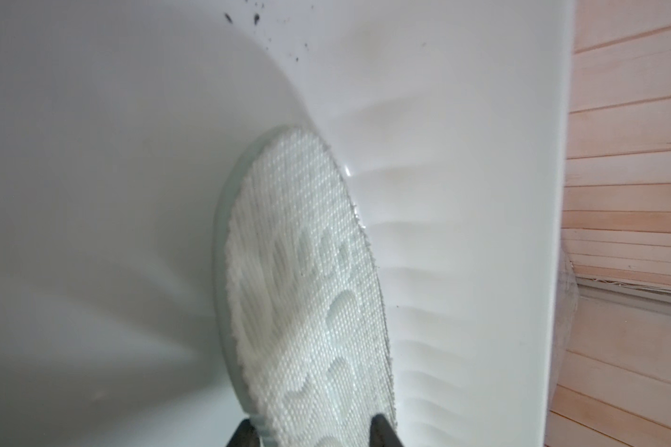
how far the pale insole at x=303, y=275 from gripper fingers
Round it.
Around 5 cm to the pale insole at x=303, y=275.
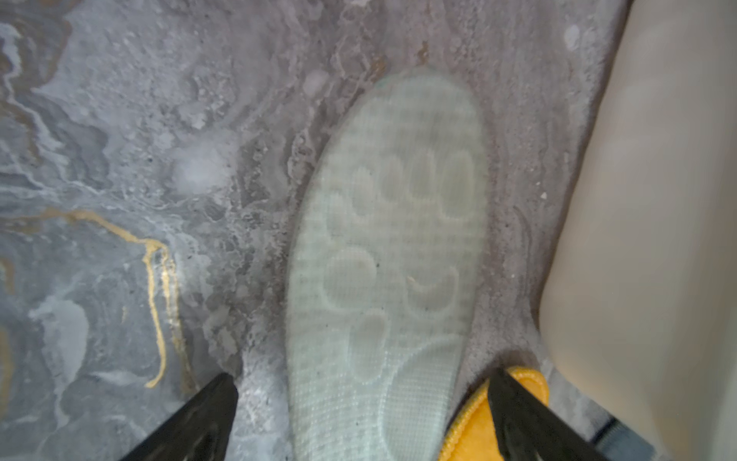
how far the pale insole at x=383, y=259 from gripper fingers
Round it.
Around 4 cm to the pale insole at x=383, y=259.
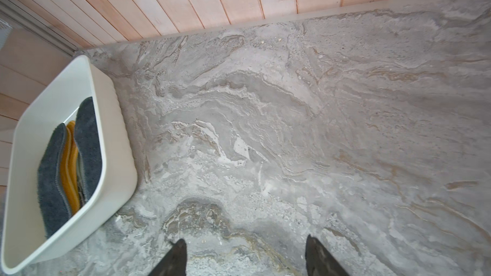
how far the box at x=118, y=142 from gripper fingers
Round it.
Around 32 cm to the box at x=118, y=142.
